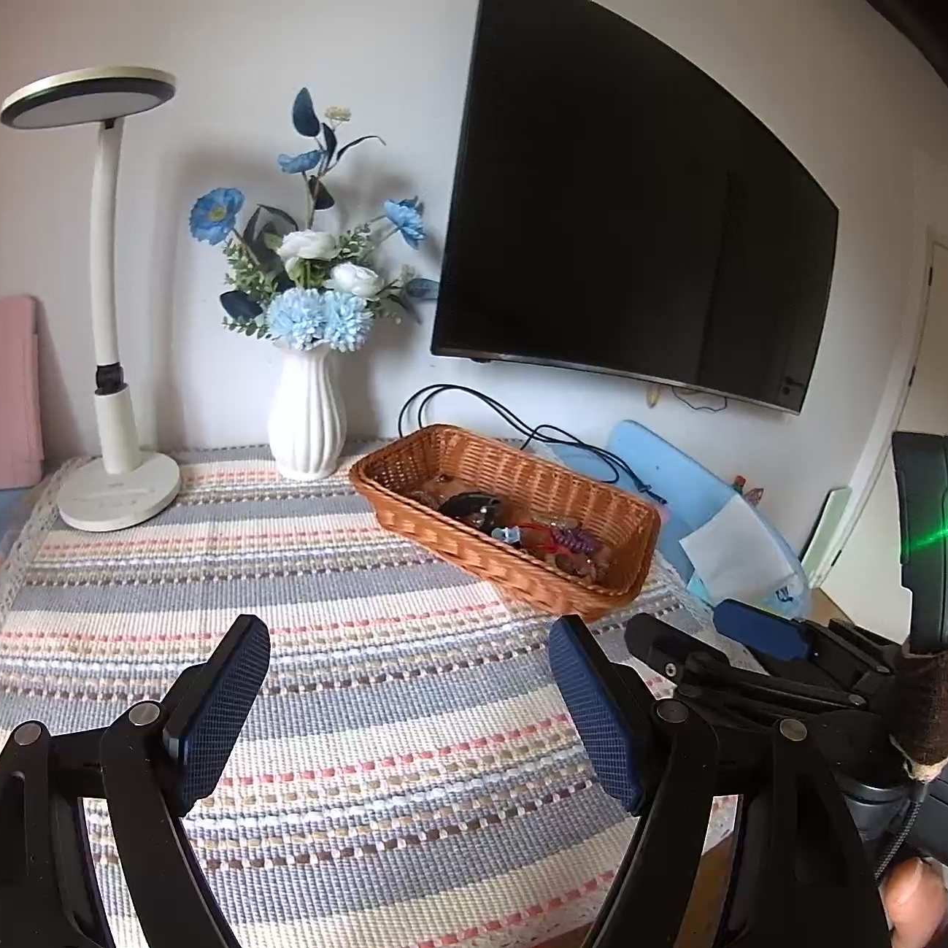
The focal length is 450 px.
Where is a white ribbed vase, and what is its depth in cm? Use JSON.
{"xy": [306, 419], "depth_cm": 47.7}
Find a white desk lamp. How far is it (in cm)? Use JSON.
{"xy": [128, 485], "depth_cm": 44.0}
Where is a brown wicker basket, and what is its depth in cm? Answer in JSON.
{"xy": [403, 465], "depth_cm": 49.7}
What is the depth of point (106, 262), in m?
0.337
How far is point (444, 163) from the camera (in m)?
0.454
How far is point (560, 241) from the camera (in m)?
0.450
